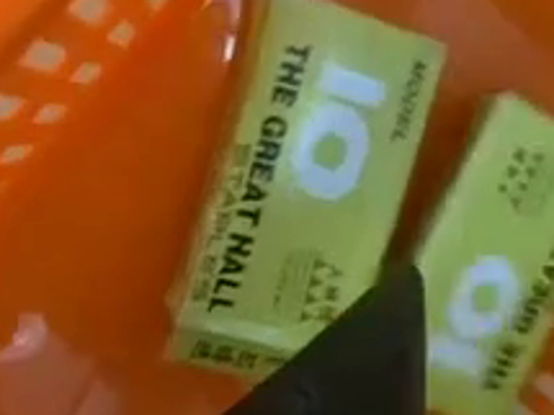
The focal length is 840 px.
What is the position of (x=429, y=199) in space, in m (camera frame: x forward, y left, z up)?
(0.147, -0.027, 0.001)

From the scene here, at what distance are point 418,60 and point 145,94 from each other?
0.137 feet

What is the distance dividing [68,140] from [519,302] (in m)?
0.08

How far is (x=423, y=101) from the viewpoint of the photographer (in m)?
0.13

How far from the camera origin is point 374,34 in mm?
126

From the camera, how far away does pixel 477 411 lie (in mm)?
144

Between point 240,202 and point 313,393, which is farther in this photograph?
point 240,202

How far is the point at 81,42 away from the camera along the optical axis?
0.332ft

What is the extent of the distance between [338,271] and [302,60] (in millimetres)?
33

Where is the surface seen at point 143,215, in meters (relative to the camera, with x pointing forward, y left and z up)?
(0.133, 0.020, -0.001)

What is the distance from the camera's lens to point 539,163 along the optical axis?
0.455ft

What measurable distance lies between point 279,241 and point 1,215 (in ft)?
0.13

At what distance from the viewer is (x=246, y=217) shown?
12.7 cm

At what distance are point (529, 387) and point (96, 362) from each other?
75mm

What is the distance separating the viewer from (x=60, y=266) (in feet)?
0.43

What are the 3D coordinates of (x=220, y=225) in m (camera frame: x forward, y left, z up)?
(0.126, 0.008, -0.002)

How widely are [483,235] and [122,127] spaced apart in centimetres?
6.0

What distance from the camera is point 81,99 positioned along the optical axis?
119 millimetres

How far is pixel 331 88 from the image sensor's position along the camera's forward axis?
126 millimetres
